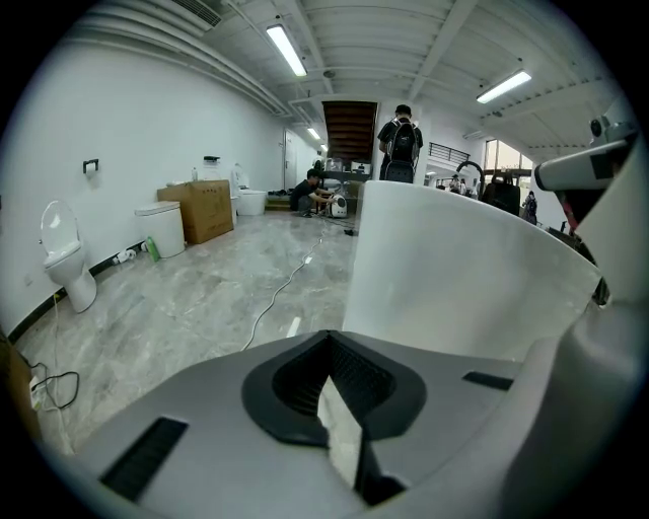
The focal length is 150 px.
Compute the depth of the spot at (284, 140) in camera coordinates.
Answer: 380.7 cm
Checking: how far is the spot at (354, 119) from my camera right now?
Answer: 306.5 cm
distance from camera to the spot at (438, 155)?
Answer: 602.4 cm
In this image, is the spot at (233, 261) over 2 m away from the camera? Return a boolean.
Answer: false
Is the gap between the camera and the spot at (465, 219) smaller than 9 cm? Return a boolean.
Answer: false
